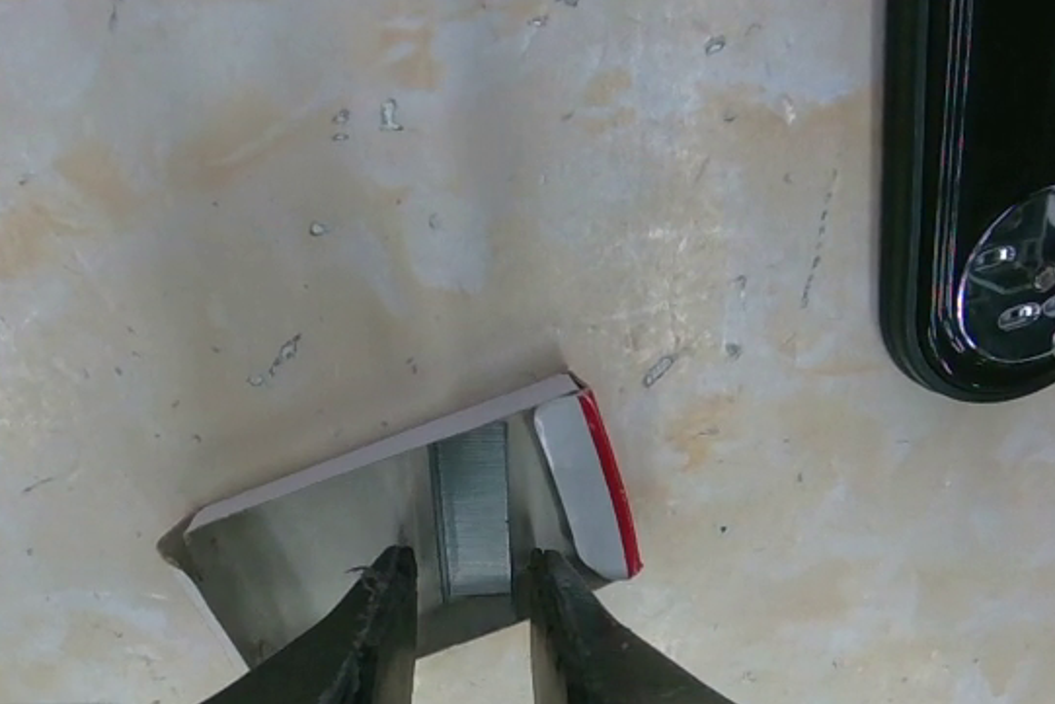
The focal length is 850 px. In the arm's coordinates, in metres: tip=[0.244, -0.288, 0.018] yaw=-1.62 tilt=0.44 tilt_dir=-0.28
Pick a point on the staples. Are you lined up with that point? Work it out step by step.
Staples: pixel (474, 506)
Where the gripper would land: (471, 567)
Offset right in the picture ≈ 0.000 m
Offset up in the picture ≈ 0.013 m
Picture right, in the arm's axes = (cos(yaw), sin(yaw)) = (cos(-1.62), sin(-1.62)) = (-0.049, -0.999)
Picture up, in the arm's axes = (-sin(yaw), cos(yaw)) = (0.999, -0.049)
Move = offset right · picture right + offset up · picture up = 0.000 · (-0.049, -0.999) + 0.013 · (0.999, -0.049) = (0.013, -0.001) m
New position = tip + move = (0.244, -0.288) + (0.013, -0.001) = (0.257, -0.289) m
Length of the move = √(0.013² + (-0.001)²) = 0.013 m
Lined up (within 0.02 m)? 0.013 < 0.02, so yes
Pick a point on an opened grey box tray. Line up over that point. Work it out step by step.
Opened grey box tray: pixel (305, 548)
Where the gripper would land: (471, 567)
Offset right in the picture ≈ -0.029 m
Offset up in the picture ≈ 0.006 m
Picture right, in the arm's axes = (cos(yaw), sin(yaw)) = (cos(-1.62), sin(-1.62)) = (-0.049, -0.999)
Picture up, in the arm's axes = (-sin(yaw), cos(yaw)) = (0.999, -0.049)
Move = offset right · picture right + offset up · picture up = -0.029 · (-0.049, -0.999) + 0.006 · (0.999, -0.049) = (0.007, 0.029) m
New position = tip + move = (0.244, -0.288) + (0.007, 0.029) = (0.251, -0.259) m
Length of the move = √(0.007² + 0.029²) = 0.030 m
Lined up before moving (within 0.02 m)? 0.030 ≥ 0.02, so no
